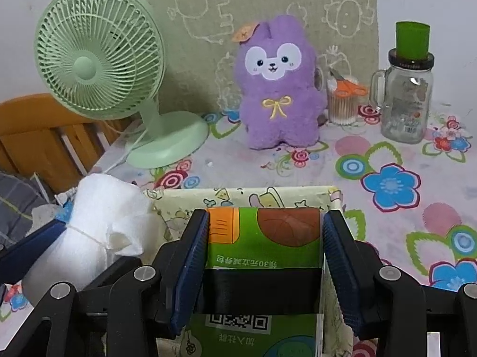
Which of the green desk fan and the purple plush is the camera farther from?
[A] the green desk fan [B] the purple plush
[B] the purple plush
Measured side to side, is the purple plush larger than 20 cm?
[A] No [B] Yes
[A] No
What is the distance between the camera and the green lid?
[A] 11 cm [B] 35 cm [C] 19 cm [D] 63 cm
[B] 35 cm
